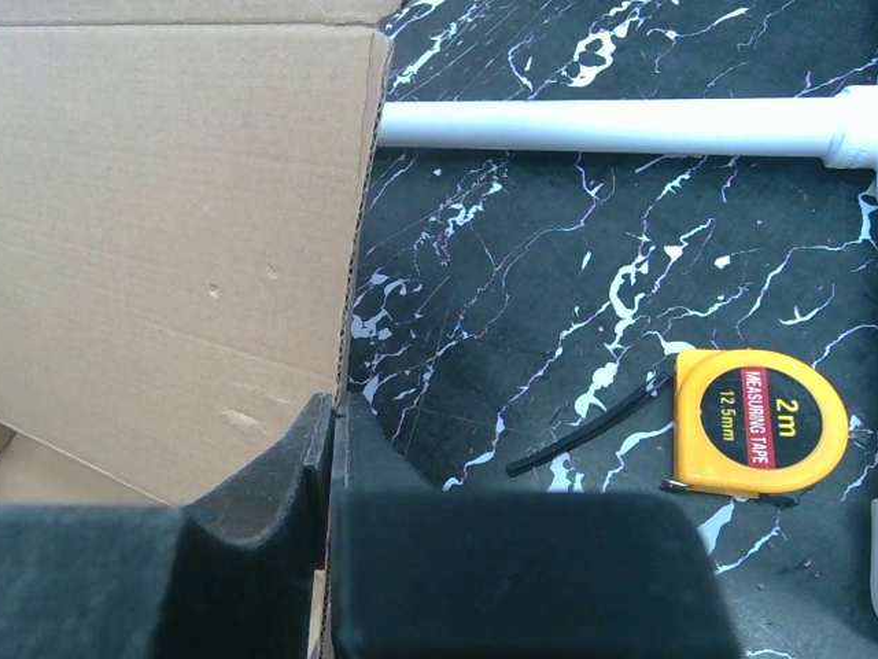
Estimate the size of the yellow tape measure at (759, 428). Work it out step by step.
True span: about 5.6 cm
Endpoints: (756, 495), (764, 350)
Span in the image = sqrt((764 - 756)^2 + (495 - 350)^2) = 145 px
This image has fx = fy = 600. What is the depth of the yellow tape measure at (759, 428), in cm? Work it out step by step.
Depth = focal length * true span / span in the image = 600 * 5.6 / 145 = 23.2 cm
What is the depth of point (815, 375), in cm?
22.3
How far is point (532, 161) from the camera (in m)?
0.328
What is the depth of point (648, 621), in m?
0.029
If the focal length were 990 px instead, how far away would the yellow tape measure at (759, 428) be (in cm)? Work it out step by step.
Depth = focal length * true span / span in the image = 990 * 5.6 / 145 = 38.2 cm
